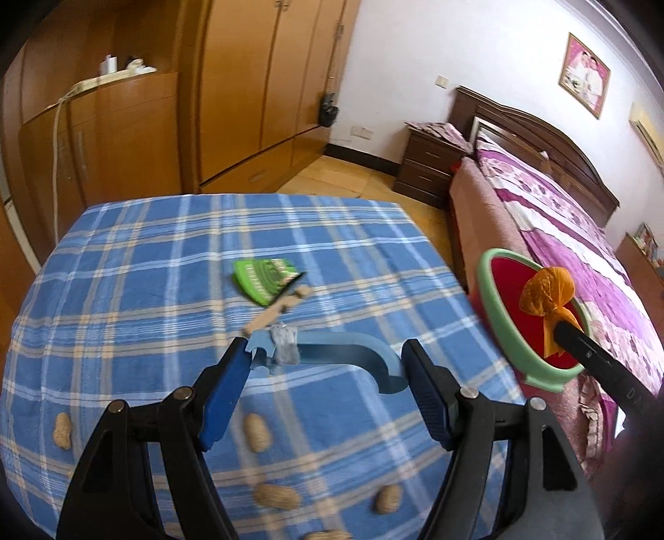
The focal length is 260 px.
- the green packet real width (cm): 4.5
